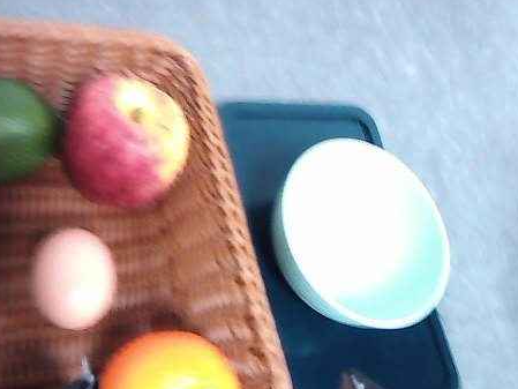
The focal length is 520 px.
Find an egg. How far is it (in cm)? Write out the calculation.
Location: (75, 277)
Edges: (74, 229), (74, 329)
Apparent size = 329 - 229 = 100 px
Actual size: about 5.7 cm
Depth = focal length * actual size / apparent size = 520 * 5.7 / 100 = 29.6 cm
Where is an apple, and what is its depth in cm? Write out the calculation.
Location: (126, 141)
Edges: (106, 203), (146, 83)
Apparent size = sqrt((146 - 106)^2 + (203 - 83)^2) = 126 px
Actual size: about 7.5 cm
Depth = focal length * actual size / apparent size = 520 * 7.5 / 126 = 31.0 cm
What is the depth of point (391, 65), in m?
0.53
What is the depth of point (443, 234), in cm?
39.9
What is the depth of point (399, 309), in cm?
37.4
